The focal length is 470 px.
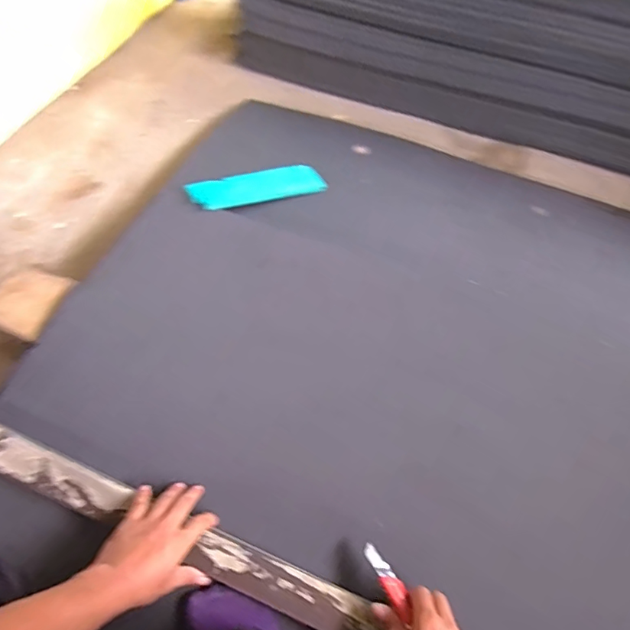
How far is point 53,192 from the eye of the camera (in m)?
1.134

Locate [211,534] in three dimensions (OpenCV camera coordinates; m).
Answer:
(-0.136, 0.289, 0.619)

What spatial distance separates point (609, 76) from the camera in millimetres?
1270

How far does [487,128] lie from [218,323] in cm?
111.8

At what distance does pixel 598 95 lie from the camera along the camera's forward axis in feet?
4.297

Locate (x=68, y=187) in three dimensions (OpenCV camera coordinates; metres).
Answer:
(-0.594, -0.307, 1.135)

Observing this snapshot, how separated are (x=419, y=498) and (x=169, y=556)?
0.587 metres

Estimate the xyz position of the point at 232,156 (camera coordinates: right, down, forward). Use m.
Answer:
(-0.178, -0.344, 1.021)

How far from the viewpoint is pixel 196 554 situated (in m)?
0.600

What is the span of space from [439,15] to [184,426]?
48.57 inches

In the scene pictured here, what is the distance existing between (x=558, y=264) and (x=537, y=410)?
31.4 cm

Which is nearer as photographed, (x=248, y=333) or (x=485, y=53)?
(x=248, y=333)

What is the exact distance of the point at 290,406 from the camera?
0.994 metres

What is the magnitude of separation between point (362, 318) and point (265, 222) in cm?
28.4

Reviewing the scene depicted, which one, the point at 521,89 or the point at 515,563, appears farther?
the point at 521,89

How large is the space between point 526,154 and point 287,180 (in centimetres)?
64.7

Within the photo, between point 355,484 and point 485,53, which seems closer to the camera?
point 355,484

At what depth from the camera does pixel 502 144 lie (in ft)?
4.001

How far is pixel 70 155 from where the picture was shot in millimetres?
1139

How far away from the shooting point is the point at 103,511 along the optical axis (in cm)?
63.9

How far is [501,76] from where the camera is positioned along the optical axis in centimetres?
137.6
